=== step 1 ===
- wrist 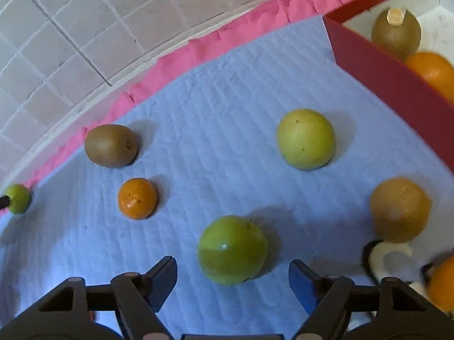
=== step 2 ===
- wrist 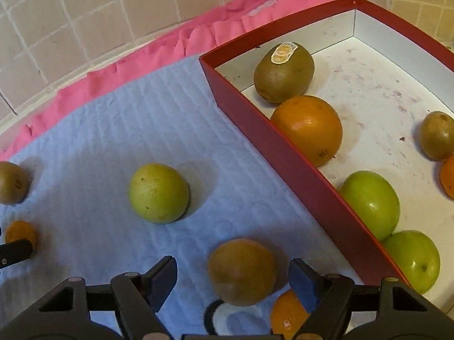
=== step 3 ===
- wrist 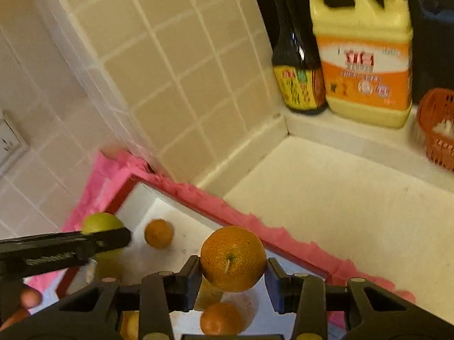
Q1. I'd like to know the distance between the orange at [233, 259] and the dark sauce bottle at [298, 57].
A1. ~0.360 m

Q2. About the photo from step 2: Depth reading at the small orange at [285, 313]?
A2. ~0.141 m

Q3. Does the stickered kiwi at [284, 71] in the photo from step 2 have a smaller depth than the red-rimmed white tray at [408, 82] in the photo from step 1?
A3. no

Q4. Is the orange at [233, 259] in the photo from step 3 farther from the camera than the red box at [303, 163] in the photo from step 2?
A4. no

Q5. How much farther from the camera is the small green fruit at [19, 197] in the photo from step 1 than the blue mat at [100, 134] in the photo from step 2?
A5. 0.050 m

